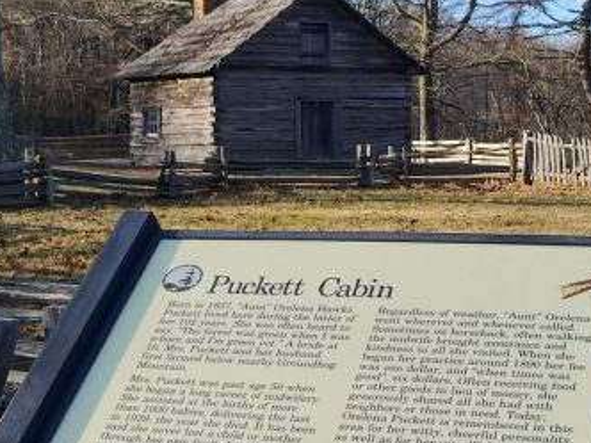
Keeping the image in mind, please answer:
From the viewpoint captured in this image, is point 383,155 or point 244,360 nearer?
point 244,360

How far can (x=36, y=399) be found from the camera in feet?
11.9

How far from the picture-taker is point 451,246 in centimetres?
382

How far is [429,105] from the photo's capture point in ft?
156

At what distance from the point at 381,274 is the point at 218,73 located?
3075 cm

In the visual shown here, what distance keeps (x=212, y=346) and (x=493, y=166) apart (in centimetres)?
3038

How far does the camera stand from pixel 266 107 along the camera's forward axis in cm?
3500

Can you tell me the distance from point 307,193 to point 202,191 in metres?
2.12

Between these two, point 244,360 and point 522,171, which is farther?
point 522,171

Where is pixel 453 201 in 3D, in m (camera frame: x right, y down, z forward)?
(2.86, -0.36, 23.78)

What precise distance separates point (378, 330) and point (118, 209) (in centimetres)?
1875

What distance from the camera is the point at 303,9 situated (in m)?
35.2

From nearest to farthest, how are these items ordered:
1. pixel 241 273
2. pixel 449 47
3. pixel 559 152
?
pixel 241 273 → pixel 559 152 → pixel 449 47

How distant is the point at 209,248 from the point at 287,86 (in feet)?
103

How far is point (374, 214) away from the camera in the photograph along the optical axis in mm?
20620

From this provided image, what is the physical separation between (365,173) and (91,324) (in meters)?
26.3

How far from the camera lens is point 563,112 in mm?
54577

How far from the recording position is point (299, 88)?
35.4 meters

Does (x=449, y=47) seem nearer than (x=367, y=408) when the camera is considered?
No

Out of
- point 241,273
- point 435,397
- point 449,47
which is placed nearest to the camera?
point 435,397

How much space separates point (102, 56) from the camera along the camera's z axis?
53.9m

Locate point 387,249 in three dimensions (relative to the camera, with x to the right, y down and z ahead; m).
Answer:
(0.27, 0.08, 3.87)

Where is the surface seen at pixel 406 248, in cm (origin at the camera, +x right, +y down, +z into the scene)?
(33, 8, 386)
